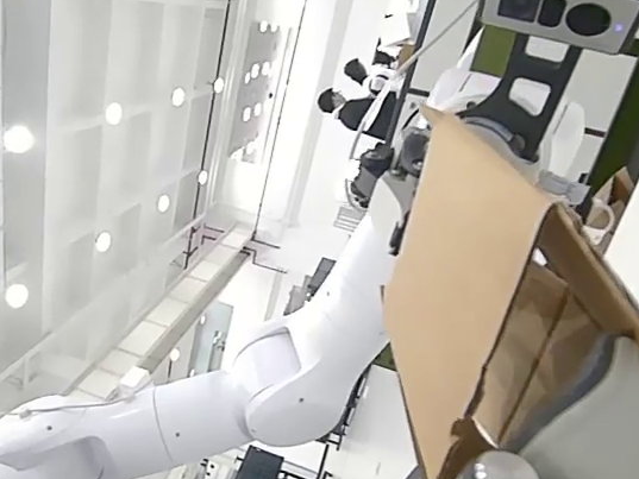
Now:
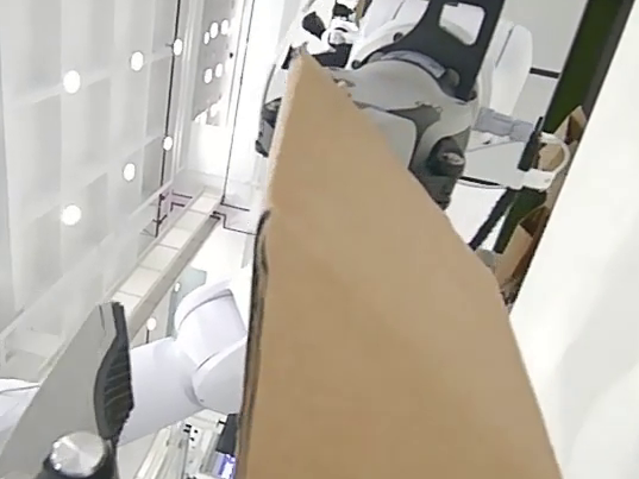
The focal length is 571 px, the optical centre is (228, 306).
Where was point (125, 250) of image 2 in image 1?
[154, 279]
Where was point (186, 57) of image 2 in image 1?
[226, 95]
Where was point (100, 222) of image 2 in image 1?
[131, 251]
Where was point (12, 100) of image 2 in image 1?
[55, 128]
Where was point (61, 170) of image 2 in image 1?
[97, 197]
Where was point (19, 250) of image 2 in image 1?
[51, 273]
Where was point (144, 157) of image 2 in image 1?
[179, 190]
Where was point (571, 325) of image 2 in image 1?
hidden
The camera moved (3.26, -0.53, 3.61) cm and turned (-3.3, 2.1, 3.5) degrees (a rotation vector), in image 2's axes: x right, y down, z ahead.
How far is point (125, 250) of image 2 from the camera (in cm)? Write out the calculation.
In image 1: (154, 279)
Lens distortion: small
Corrected for the turn = (154, 279) rotated by (3.3, -2.1, -3.5) degrees = (130, 251)
Disparity in x = 130 - 125 = 5 px, too small to triangulate
Depth by eye ≈ 671.0 cm
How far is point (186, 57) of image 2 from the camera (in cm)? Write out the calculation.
In image 1: (226, 95)
Lens distortion: small
Corrected for the turn = (226, 95) rotated by (3.3, -2.1, -3.5) degrees = (191, 58)
Disparity in x = 191 - 186 = 5 px, too small to triangulate
Depth by eye ≈ 645.7 cm
